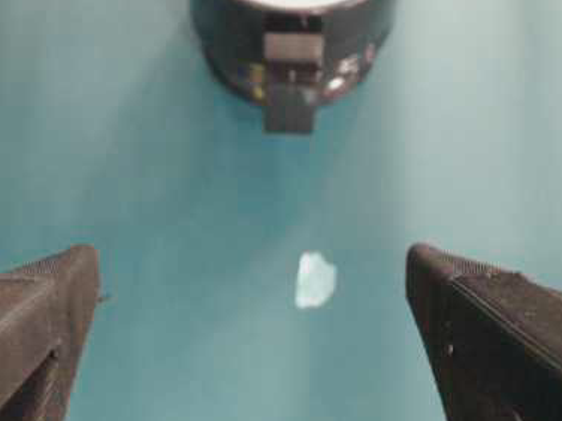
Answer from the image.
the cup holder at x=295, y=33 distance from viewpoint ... 11.0 inches
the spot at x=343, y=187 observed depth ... 12.7 inches
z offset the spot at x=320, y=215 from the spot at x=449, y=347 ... 7.2 inches
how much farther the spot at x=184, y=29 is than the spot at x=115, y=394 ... 2.2 inches
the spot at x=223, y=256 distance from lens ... 12.3 inches
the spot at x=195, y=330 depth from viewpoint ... 11.9 inches
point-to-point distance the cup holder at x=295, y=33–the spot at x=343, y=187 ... 2.5 inches
